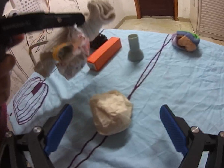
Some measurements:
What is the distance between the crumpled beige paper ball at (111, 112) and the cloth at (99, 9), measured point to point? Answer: roughly 12.5 cm
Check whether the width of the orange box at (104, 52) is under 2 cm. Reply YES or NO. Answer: NO
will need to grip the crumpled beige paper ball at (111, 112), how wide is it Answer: Maybe 4.8 cm.
